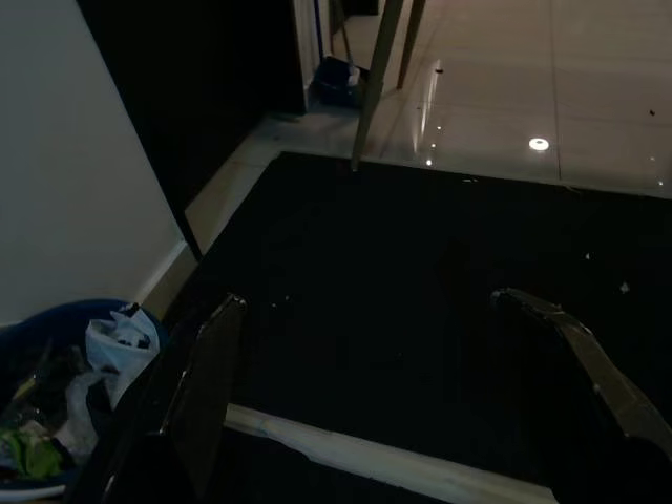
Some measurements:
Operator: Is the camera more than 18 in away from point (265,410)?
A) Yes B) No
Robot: A)
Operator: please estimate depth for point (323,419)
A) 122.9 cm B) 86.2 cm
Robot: B)
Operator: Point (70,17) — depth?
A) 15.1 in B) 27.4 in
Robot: B)
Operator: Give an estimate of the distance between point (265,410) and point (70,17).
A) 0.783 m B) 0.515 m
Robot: A)
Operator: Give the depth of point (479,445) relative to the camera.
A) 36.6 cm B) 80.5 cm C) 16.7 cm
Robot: B)
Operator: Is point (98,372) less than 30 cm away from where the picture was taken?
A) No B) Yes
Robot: A)
